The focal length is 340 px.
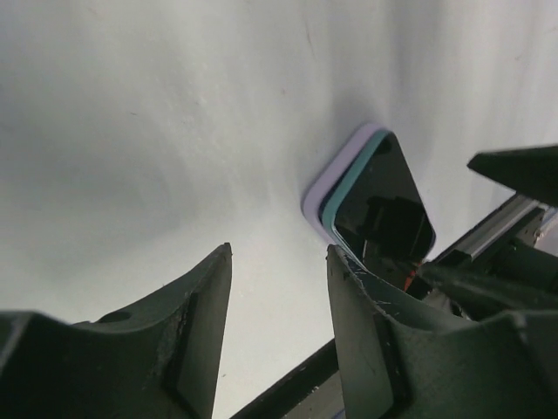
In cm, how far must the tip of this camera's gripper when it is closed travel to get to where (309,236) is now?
7.1

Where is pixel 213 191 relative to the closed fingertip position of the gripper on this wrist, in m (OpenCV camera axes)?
(-0.032, -0.028, 0.016)

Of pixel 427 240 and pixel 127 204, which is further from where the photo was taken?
pixel 427 240

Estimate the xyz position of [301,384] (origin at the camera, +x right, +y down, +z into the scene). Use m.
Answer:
(0.016, 0.142, 0.281)

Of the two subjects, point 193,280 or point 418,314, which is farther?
point 193,280

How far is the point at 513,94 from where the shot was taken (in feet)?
1.027

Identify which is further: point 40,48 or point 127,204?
point 127,204

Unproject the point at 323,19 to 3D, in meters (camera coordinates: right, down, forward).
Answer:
(0.021, -0.096, 0.168)

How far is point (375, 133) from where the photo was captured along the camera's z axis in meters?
0.206

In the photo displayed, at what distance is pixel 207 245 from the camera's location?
0.175m

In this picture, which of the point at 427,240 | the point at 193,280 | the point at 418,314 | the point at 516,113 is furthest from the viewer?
the point at 516,113

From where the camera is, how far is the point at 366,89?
0.202m

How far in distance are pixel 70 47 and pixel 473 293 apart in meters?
0.196

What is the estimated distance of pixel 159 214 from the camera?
0.154 metres

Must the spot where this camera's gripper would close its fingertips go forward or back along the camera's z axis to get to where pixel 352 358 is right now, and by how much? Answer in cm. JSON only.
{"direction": "back", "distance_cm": 5.4}

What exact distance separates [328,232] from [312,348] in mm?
116

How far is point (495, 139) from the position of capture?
32.4 centimetres

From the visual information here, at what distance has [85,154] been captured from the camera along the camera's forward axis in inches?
5.05

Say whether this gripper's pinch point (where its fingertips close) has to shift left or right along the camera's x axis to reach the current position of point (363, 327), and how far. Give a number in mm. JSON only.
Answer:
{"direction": "right", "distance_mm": 21}

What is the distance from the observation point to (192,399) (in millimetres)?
85

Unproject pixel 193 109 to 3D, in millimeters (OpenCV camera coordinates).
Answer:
(-38, -44, 146)

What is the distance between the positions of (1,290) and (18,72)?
79 millimetres

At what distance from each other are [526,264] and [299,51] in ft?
1.247

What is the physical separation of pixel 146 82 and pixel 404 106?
0.548 ft

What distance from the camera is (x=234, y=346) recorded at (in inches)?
8.39

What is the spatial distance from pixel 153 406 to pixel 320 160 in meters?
0.157

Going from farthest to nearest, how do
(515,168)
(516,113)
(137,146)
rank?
(516,113), (515,168), (137,146)
